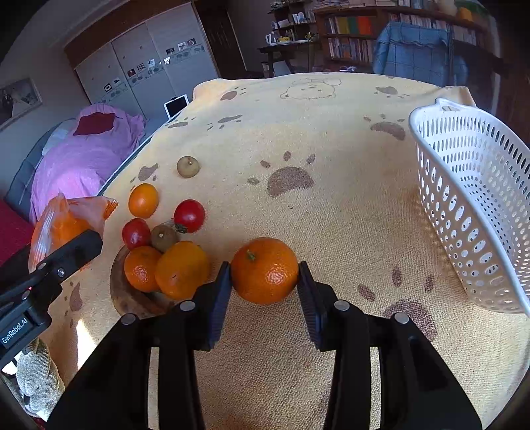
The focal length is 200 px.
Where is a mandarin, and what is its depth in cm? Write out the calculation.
Location: (265, 270)
Endpoints: (231, 271), (298, 271)
Span in pixels = 298 − 231 = 67 px
Real span ≈ 3.7 cm
Distance = focal length × real span / span in pixels = 200 × 3.7 / 67 = 11.0 cm
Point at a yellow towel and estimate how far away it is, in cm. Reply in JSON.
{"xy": [331, 159], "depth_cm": 19.0}
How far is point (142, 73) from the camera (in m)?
2.376
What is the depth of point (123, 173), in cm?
29.3
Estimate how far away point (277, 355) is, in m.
0.103
